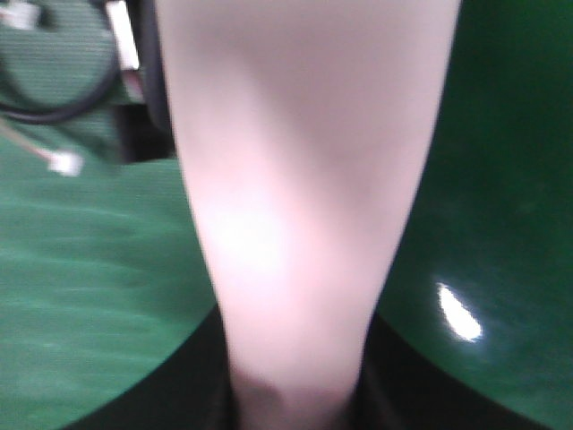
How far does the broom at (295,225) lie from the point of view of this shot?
I'd say 7.2 cm.
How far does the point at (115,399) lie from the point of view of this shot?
I'd say 6.8 cm.
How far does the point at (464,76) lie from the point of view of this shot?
I'd say 12.3 cm.
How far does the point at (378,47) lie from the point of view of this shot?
I'd say 6.3 cm.
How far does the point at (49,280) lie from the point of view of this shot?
I'd say 15.6 cm.
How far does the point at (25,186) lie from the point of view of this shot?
I'd say 14.0 cm.
